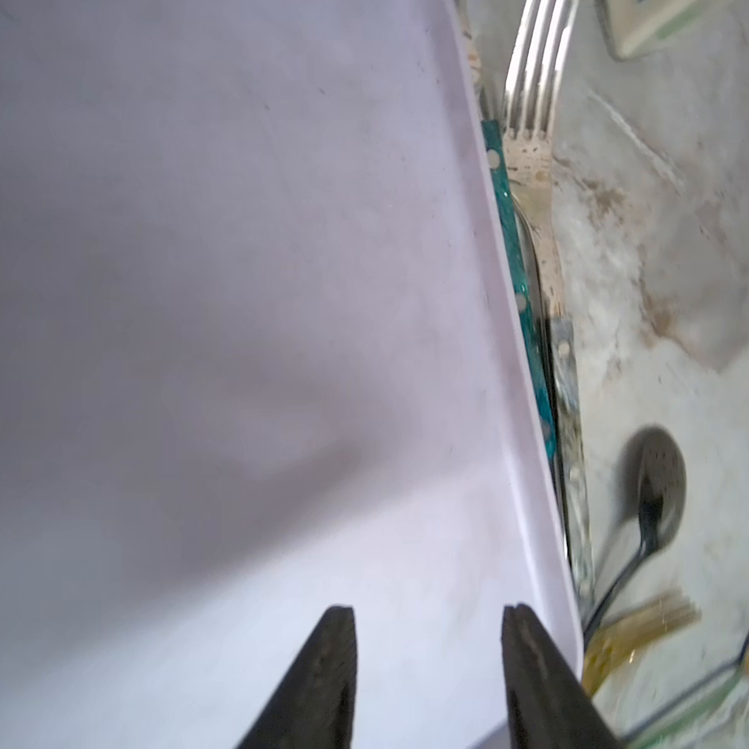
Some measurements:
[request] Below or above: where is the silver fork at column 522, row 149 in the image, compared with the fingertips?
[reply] above
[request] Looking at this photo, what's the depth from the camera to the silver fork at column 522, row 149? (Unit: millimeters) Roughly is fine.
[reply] approx. 157mm
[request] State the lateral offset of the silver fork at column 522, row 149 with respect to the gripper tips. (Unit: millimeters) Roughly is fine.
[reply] 33mm right
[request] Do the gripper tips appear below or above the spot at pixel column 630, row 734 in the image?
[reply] above
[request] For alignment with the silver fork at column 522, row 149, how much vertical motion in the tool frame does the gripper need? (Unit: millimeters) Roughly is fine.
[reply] 90mm up
